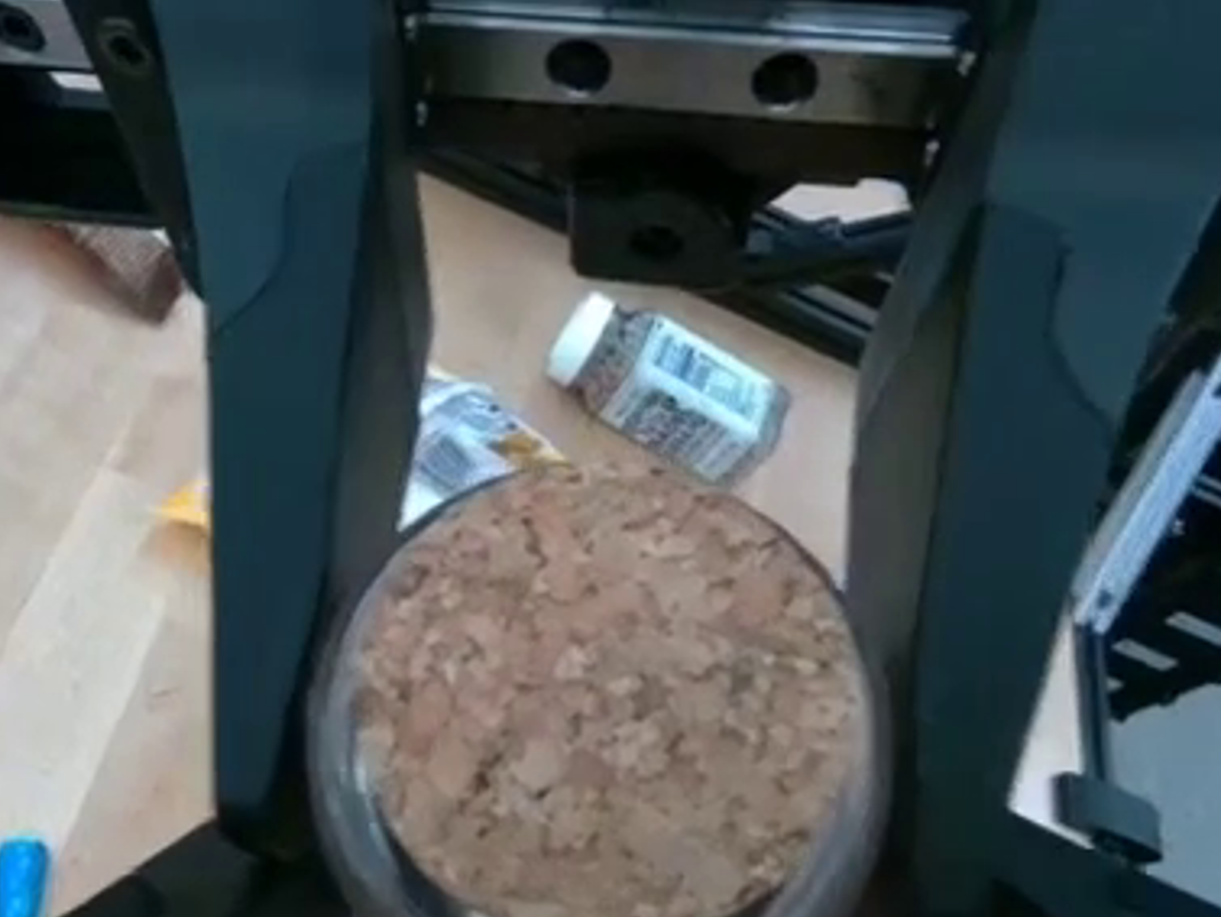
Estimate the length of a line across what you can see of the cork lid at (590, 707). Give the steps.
Physical size ~ 3.0 cm
Edges: (376, 793), (839, 608)
Apparent size = sqrt((839 - 376)**2 + (793 - 608)**2) = 499 px
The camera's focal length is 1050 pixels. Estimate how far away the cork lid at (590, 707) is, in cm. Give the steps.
Distance from the camera = focal length * physical size / apparent size = 1050 * 3.0 / 499 = 6.3 cm
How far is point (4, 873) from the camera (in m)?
0.326
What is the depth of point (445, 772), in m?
0.061
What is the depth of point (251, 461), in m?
0.076
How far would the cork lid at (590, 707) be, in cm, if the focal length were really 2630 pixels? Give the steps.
Distance from the camera = focal length * physical size / apparent size = 2630 * 3.0 / 499 = 15.8 cm
